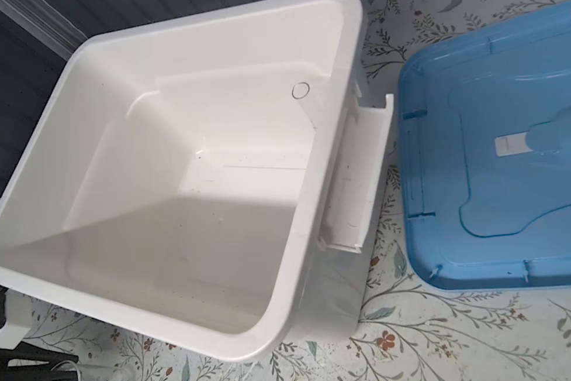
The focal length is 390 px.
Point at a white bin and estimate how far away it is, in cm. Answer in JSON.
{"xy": [187, 210], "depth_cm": 49.6}
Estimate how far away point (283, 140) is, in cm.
45.2
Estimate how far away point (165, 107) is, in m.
0.459
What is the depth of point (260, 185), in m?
0.460
